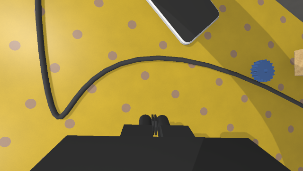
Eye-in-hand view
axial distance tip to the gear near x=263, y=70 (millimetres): 71
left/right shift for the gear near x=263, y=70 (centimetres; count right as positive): +17
